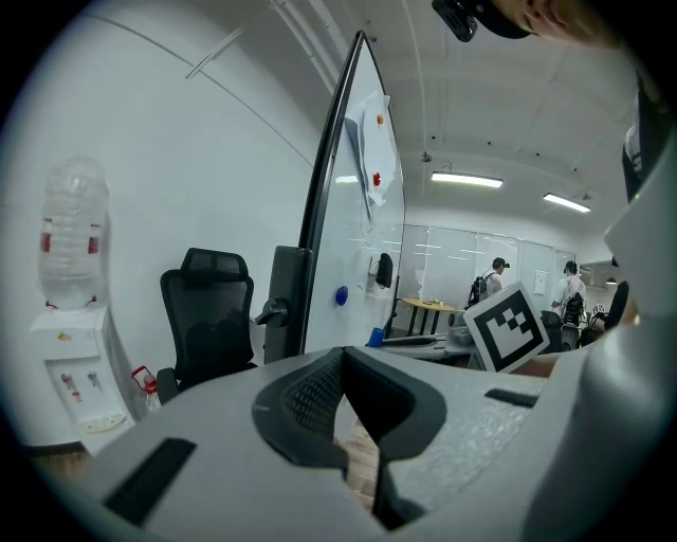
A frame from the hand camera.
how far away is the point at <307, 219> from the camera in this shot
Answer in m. 0.15 m
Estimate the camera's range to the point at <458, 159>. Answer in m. 2.34 m
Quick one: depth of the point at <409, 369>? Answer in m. 0.07 m
